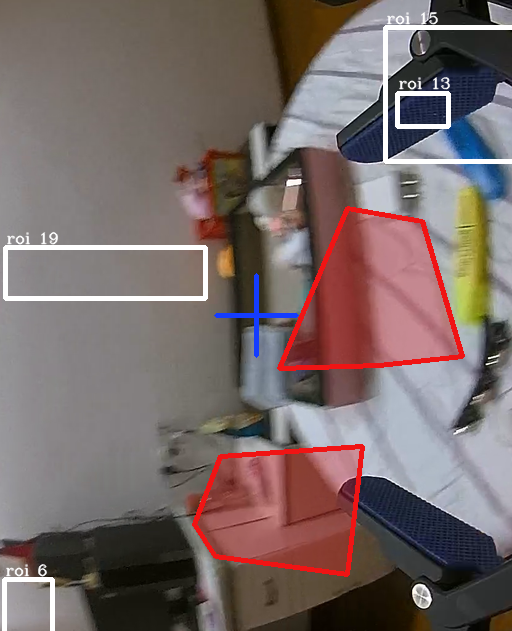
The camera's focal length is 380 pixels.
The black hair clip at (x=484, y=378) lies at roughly 0.240 m from the camera.
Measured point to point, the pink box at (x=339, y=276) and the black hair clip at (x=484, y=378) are 0.188 m apart.
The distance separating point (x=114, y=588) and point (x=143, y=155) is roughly 1.707 m.
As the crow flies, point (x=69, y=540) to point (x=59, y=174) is 1.456 m.
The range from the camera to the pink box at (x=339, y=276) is 0.386 m.
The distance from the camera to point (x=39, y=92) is 1.345 m.
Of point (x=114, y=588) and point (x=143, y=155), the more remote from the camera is point (x=143, y=155).
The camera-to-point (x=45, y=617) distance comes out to 1.107 m.
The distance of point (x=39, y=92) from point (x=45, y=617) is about 2.455 m.
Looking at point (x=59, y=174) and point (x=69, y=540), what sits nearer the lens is point (x=69, y=540).
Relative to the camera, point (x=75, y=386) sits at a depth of 1.317 m.
